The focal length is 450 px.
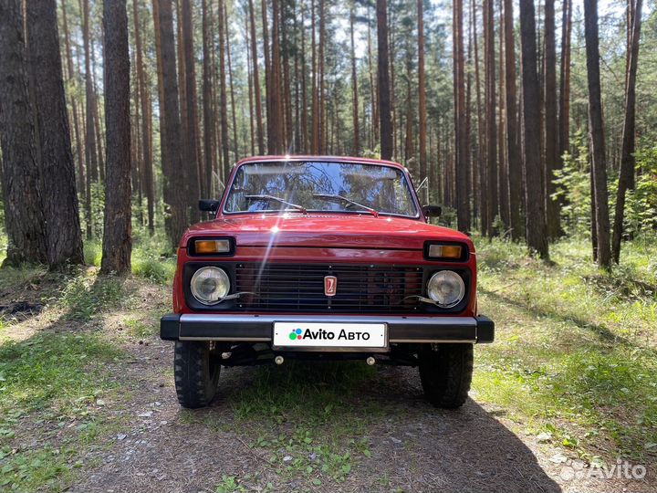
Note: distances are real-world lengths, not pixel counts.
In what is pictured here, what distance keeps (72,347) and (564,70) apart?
64.9 ft

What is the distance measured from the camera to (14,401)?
3.57 m

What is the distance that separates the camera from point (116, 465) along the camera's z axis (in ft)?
8.86

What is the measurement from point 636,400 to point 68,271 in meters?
7.98

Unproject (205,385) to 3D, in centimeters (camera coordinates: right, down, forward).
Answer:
(-88, 99, 320)

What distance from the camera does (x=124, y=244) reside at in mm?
8086

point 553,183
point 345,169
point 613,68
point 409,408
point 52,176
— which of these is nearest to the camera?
point 409,408

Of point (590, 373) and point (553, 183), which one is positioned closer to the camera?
point (590, 373)

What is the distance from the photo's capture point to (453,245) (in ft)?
9.70

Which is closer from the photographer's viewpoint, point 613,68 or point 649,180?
point 649,180

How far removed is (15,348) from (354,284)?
12.8ft

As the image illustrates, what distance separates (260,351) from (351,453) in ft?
2.88

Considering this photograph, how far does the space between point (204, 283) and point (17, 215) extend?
6902 millimetres

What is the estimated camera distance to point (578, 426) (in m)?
3.20

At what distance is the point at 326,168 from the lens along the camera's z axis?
14.0ft

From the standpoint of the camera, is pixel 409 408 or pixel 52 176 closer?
pixel 409 408

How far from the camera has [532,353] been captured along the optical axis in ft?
16.1

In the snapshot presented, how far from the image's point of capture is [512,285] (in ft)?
28.9

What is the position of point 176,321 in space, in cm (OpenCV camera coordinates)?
(-94, 47, 277)

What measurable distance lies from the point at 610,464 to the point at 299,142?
83.0 ft

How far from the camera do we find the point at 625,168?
9.07 metres

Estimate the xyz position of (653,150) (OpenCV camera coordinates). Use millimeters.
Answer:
(6255, -1851, 8617)

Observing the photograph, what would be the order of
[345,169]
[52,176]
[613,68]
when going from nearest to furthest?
[345,169], [52,176], [613,68]
